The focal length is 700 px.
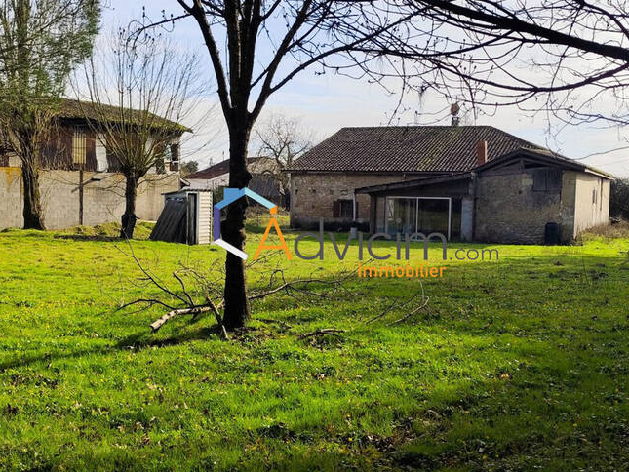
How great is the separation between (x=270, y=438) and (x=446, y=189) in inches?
984

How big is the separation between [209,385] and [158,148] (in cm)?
1987

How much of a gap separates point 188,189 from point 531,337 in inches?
700

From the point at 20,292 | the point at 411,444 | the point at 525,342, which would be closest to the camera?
the point at 411,444

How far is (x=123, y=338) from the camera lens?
7.66 metres

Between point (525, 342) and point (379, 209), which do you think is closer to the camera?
point (525, 342)

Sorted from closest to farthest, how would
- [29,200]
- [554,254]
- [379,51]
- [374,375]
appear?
[379,51]
[374,375]
[554,254]
[29,200]

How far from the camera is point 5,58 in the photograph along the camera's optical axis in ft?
29.4

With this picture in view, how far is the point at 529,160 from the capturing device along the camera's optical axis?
2678 cm

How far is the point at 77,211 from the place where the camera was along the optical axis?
29593 millimetres

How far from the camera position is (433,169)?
114 feet

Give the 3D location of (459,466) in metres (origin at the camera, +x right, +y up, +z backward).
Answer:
(0.88, -1.40, -4.23)

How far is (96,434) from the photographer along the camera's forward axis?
4.79m

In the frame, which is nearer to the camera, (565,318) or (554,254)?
(565,318)

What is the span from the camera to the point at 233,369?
6.42 m

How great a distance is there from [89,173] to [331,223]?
1169cm

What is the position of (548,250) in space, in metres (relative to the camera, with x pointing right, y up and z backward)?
(7.82, -0.47, -23.12)

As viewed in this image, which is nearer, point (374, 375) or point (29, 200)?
point (374, 375)

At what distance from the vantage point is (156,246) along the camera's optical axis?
2087 cm

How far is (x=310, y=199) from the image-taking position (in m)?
36.4

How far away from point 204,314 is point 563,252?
1637 cm

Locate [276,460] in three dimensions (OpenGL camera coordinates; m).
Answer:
(-0.23, -1.36, -4.29)

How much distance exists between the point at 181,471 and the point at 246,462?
0.38 m
